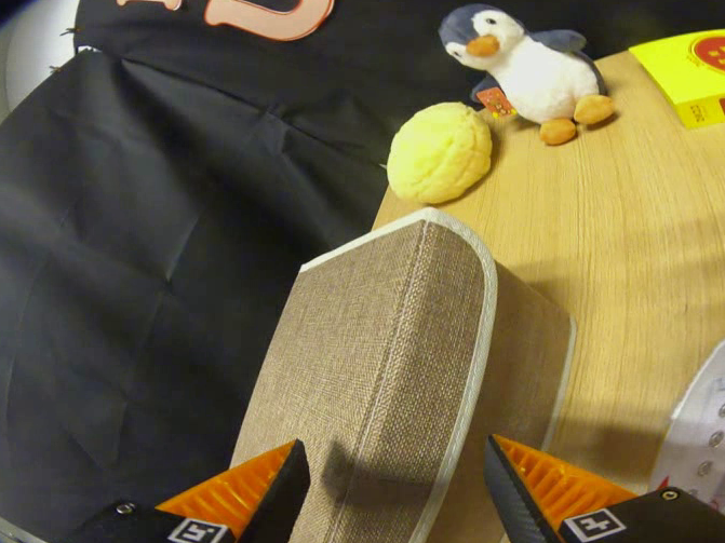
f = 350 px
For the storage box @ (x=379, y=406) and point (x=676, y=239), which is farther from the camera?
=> point (x=676, y=239)
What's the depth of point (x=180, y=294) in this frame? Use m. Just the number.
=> 0.733
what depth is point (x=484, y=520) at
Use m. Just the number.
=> 0.171
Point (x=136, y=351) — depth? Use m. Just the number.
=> 0.664
